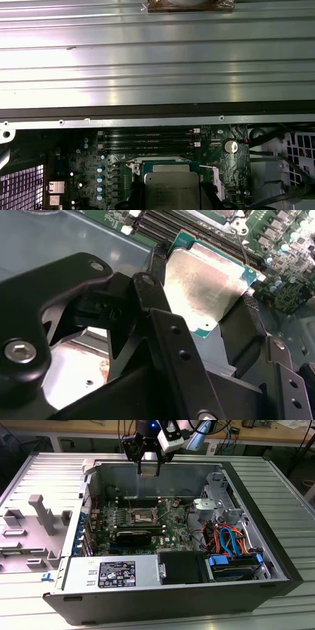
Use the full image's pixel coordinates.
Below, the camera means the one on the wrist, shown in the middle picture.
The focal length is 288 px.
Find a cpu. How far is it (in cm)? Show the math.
Pixel: (198, 276)
Edges: (165, 267), (232, 306)
Size in pixels = √((232 − 165)² + (306 − 267)²) = 78 px
Real size ≈ 4.1 cm
Depth = focal length × real size ÷ size in pixels = 288 × 4.1 ÷ 78 = 15.1 cm
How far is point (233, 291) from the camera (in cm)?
15.0
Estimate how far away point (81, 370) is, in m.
0.418
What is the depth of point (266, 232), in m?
0.287
